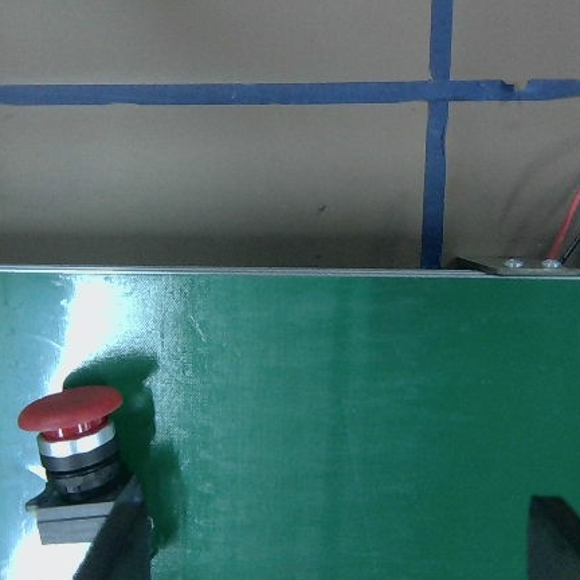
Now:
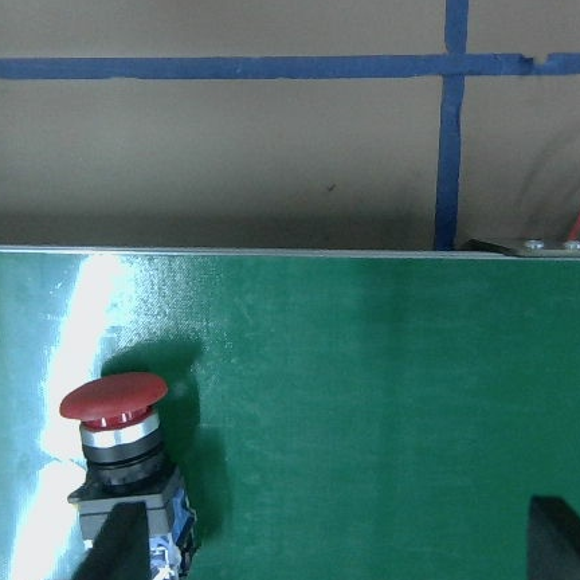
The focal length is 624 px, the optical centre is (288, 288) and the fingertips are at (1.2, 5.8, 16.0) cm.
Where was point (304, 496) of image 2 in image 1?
[256, 503]
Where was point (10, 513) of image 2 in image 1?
out of view
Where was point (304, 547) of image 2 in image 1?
[256, 552]
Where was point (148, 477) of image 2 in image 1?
[103, 485]
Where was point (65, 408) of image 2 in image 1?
[23, 420]
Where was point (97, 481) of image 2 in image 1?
[55, 489]
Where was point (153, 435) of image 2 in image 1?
[108, 445]
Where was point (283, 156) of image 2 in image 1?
[275, 178]
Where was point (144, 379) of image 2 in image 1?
[100, 391]
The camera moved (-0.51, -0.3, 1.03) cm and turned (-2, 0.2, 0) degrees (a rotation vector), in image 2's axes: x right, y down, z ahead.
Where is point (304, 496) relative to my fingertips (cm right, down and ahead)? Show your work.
Same point in image 1: (256, 503)
Lens distortion: too large to triangulate
Estimated depth ≈ 25.1 cm
Right of the camera = (x - centre x) · depth / focal length = (304 - 288) · 25.1 / 624 = 0.6 cm
Down from the camera = (y - centre y) · depth / focal length = (496 - 288) · 25.1 / 624 = 8.4 cm
Offset = (right, down, depth) - fingertips = (0.6, 8.4, 25.1) - (1.2, 5.8, 16.0) = (-0.6, 2.6, 9.1) cm
Between the fingers? no
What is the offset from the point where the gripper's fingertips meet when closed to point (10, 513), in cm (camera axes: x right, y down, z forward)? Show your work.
Same point in image 1: out of view, so can't triangulate
Estimated depth ≈ 26.2 cm
Right of the camera = (x - centre x) · depth / focal length = (10 - 288) · 26.2 / 624 = -11.7 cm
Down from the camera = (y - centre y) · depth / focal length = (513 - 288) · 26.2 / 624 = 9.4 cm
Offset = (right, down, depth) - fingertips = (-11.7, 9.4, 26.2) - (1.2, 5.8, 16.0) = (-12.9, 3.6, 10.2) cm
Between the fingers? no
